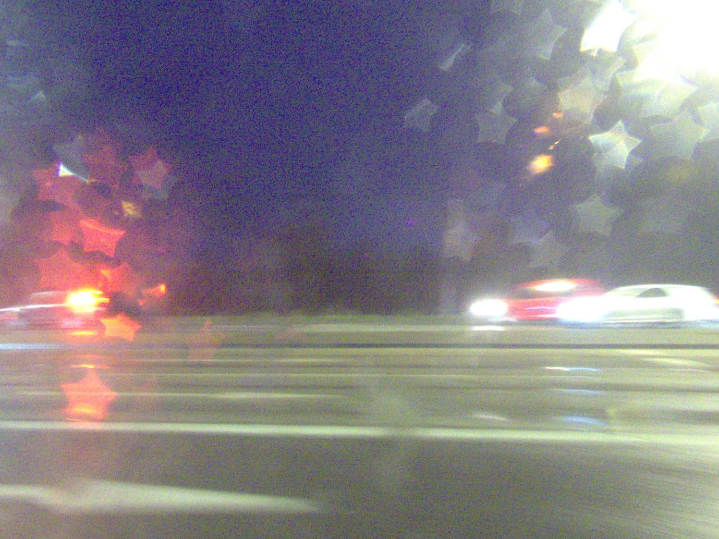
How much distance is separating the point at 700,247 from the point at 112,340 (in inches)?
1481

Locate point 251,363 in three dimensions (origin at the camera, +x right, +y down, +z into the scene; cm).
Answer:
(-200, 169, 942)

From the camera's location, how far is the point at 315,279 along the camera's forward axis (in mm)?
34897

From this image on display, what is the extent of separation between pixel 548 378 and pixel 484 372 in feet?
3.10

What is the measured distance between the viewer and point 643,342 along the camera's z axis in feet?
37.8

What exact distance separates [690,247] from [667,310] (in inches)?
890

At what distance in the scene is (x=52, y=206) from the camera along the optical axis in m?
37.3

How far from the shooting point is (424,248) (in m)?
35.2

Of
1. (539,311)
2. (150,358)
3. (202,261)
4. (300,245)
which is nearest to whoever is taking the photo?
(150,358)

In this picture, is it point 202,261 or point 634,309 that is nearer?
point 634,309

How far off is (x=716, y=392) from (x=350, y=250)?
31.4 m

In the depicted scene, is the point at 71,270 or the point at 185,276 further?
the point at 185,276

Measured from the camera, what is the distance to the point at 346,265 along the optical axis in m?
35.0

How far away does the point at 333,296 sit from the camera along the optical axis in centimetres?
3512

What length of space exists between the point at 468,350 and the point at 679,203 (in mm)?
32611

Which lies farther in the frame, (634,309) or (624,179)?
(624,179)

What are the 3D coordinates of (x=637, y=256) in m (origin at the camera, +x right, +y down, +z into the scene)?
(18.93, -0.81, 37.73)

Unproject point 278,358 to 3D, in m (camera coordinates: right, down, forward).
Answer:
(-1.58, 1.69, 9.97)

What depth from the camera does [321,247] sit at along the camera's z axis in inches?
1406

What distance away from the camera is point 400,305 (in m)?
34.3

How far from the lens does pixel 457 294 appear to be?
33.5 metres

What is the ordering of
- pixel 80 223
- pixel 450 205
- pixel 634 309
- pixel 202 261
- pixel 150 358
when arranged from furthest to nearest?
pixel 202 261
pixel 80 223
pixel 450 205
pixel 634 309
pixel 150 358

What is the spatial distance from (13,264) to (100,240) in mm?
6772
